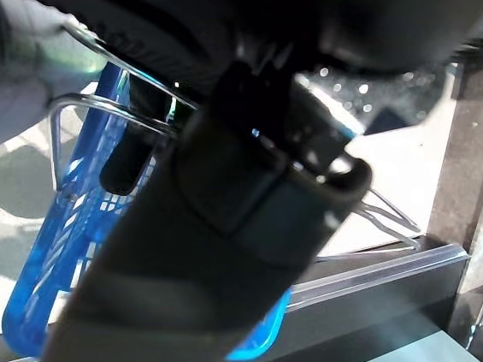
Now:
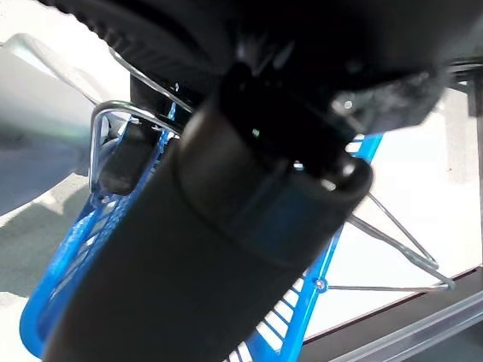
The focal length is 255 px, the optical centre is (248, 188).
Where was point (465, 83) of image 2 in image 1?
[456, 65]
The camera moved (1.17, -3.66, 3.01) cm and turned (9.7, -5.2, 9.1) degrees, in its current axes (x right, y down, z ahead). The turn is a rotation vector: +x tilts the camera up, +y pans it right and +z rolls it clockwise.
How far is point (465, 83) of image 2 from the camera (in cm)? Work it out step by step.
In image 1: (456, 65)
Lens distortion: small
Corrected for the turn = (456, 65) rotated by (-9.7, 5.2, -9.1) degrees = (460, 75)
Shift in y = 75 − 83 = -8 px, too small to triangulate
Estimated depth ≈ 66.3 cm
